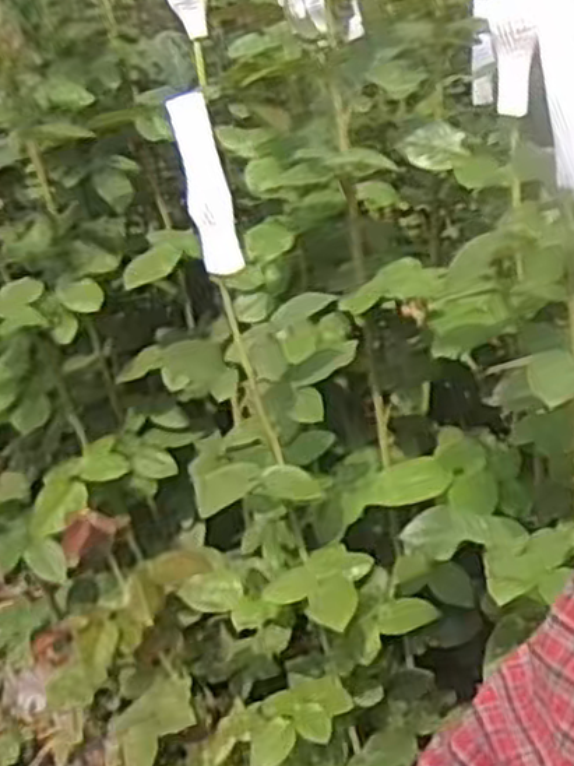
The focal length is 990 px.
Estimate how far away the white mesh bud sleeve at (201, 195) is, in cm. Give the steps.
Endpoints: (185, 92), (226, 277)
Physical size ≈ 10.6 cm
Size in the image = √((226 - 185)² + (277 - 92)²) = 189 px
Depth = focal length × physical size / size in the image = 990 × 10.6 / 189 = 55.5 cm
